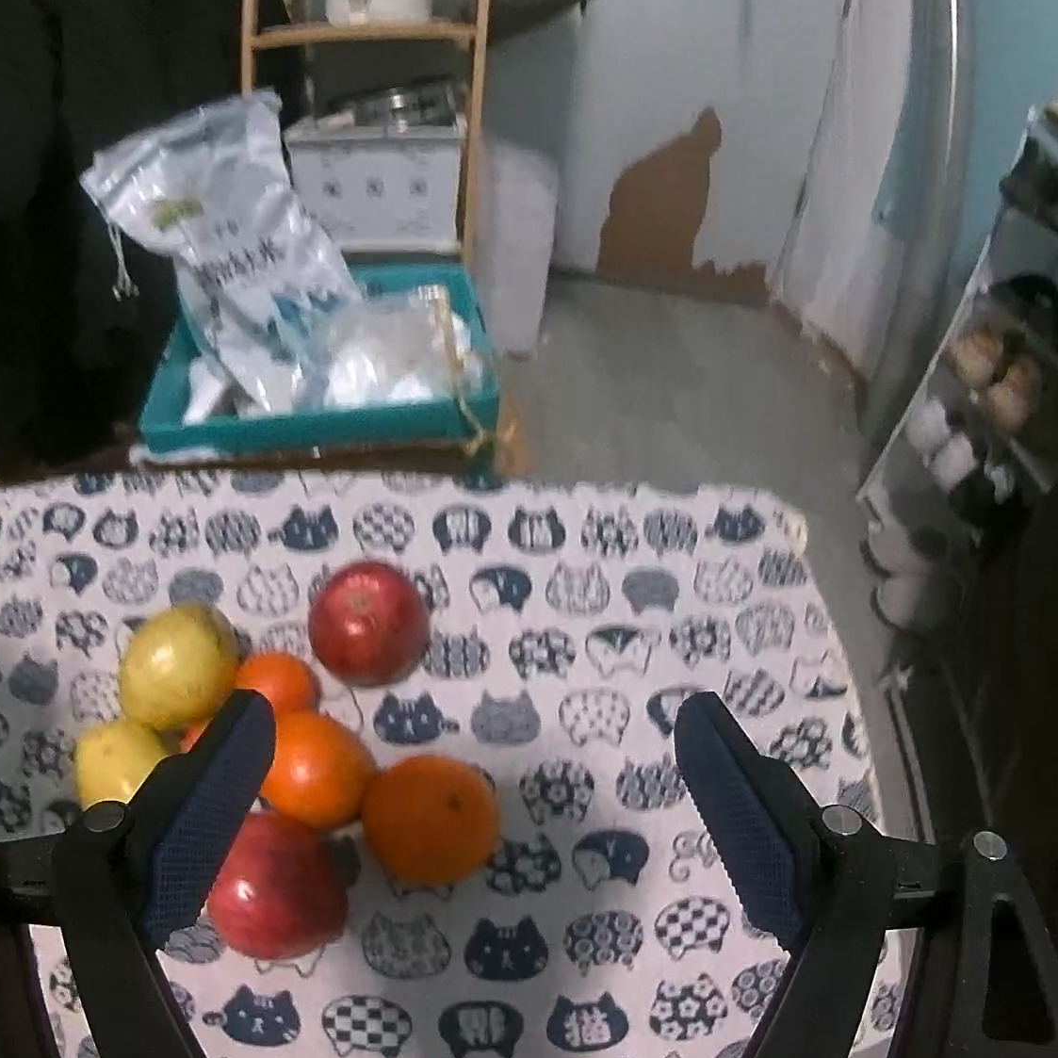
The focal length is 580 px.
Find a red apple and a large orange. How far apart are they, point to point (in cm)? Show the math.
Red apple: at (367, 624), depth ~ 29.9 cm
Large orange: at (431, 816), depth ~ 24.0 cm
Difference across the image ~ 8.8 cm
Depth difference = 29.9 - 24.0 = 5.9 cm
Total distance = sqrt(difference across the image**2 + depth difference**2) = sqrt(8.8**2 + 5.9**2) = 10.6 cm
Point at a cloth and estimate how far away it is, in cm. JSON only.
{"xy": [593, 982], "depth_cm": 22.4}
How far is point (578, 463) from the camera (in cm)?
102.3
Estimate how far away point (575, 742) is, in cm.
31.8
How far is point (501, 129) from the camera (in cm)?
82.4
